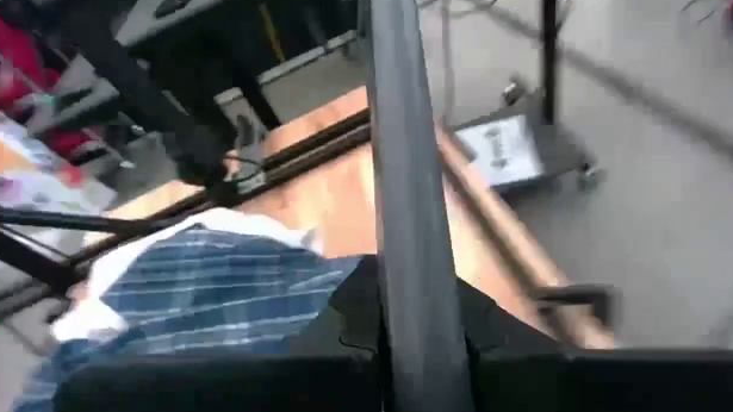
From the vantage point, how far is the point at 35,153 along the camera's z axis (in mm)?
2028

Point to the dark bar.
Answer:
[401, 206]

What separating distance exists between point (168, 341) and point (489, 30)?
7.648 feet

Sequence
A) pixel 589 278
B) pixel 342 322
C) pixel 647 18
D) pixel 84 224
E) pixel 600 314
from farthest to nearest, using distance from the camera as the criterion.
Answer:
pixel 647 18 > pixel 589 278 > pixel 84 224 > pixel 600 314 > pixel 342 322

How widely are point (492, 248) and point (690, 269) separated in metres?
0.955

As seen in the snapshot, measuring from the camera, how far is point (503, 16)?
2294 millimetres

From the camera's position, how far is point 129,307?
20.53 inches

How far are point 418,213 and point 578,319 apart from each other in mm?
411

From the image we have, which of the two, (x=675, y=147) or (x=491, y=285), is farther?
(x=675, y=147)

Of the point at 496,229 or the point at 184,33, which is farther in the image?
the point at 184,33

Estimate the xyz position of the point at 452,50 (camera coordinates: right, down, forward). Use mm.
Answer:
(494, -895, 2209)

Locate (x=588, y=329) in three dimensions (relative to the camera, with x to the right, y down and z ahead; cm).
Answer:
(23.0, 12.8, 39.8)

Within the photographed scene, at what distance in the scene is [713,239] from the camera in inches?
43.74

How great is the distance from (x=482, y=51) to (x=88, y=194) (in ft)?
8.002

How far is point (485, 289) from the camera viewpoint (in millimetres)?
469

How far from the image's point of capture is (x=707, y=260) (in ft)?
3.552

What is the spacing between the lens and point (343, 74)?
7.856 ft

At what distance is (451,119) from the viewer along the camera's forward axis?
5.937ft
